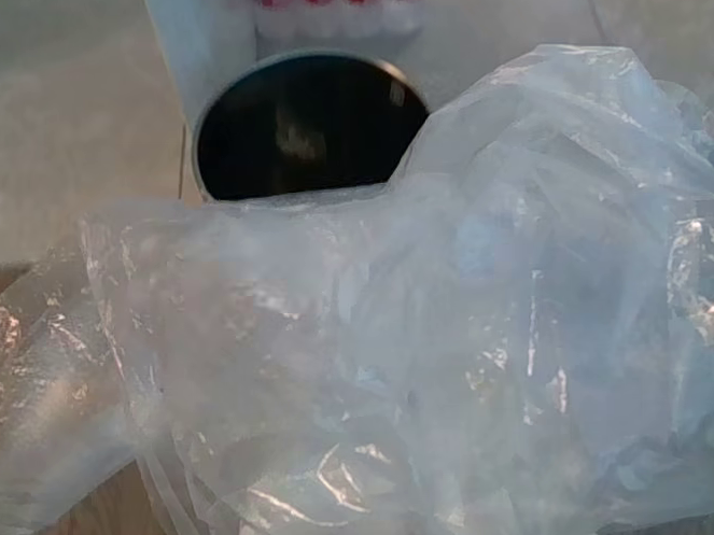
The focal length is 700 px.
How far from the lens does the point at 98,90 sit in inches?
40.08

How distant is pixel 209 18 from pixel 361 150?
188mm

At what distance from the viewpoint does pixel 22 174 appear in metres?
0.940

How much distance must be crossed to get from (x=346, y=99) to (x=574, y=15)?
0.625 meters

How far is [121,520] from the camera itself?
0.707m

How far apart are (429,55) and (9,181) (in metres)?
0.630

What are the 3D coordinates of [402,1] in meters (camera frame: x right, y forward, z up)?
(0.065, 1.043, 0.391)

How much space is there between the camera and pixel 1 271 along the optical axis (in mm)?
861

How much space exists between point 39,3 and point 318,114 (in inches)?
28.70

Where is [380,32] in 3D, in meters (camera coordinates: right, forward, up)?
(0.034, 1.084, 0.360)

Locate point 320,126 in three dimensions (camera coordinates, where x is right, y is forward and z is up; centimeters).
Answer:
(-3.6, 66.7, 13.4)

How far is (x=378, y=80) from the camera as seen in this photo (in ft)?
2.063

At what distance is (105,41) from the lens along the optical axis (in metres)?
1.072

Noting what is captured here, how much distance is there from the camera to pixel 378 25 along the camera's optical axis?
1073mm

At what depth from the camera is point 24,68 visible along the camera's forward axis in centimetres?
104.4

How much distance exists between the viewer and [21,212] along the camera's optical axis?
0.907m
